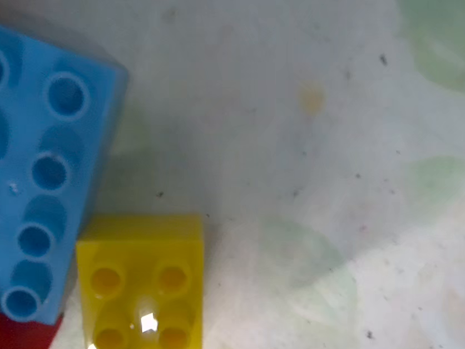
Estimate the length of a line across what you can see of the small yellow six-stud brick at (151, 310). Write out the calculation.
True span ~ 3.2 cm
Opposite edges: (83, 310), (202, 310)
Apparent span = 202 - 83 = 119 px
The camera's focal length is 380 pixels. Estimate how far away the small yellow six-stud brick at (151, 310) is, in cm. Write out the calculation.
Depth = focal length * true span / apparent span = 380 * 3.2 / 119 = 10.2 cm
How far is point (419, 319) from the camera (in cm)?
13.0
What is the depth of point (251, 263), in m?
0.12
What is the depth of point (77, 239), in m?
0.10
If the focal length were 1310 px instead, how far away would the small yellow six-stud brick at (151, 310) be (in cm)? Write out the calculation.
Depth = focal length * true span / apparent span = 1310 * 3.2 / 119 = 35.2 cm
